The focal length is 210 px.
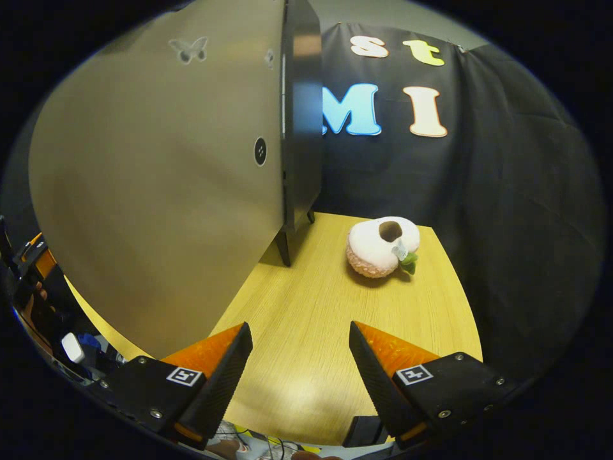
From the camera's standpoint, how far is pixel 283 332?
0.308 meters

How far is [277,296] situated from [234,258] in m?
0.191

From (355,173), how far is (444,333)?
26.69 inches

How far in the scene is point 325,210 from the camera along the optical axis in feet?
2.752

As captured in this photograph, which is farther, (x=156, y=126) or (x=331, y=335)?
(x=331, y=335)

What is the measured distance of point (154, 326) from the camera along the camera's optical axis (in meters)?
0.113

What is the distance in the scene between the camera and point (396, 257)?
398 millimetres

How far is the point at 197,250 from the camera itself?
0.552 ft

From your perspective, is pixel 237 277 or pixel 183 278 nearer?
pixel 183 278

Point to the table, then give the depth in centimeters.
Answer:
(305, 319), 33.5 centimeters

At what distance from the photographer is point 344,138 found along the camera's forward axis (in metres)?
0.709

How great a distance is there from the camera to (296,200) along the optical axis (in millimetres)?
392

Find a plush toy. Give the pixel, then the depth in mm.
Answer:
(383,246), 397 mm

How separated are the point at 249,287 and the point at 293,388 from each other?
25.7cm

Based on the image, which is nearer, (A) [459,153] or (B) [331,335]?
(B) [331,335]

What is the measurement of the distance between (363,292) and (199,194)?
14.43 inches

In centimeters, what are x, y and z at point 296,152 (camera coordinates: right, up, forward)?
(-1.7, 16.0, 34.4)

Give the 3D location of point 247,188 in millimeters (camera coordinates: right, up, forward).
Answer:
(-73, 59, 242)

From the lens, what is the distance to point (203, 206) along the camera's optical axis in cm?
16.8
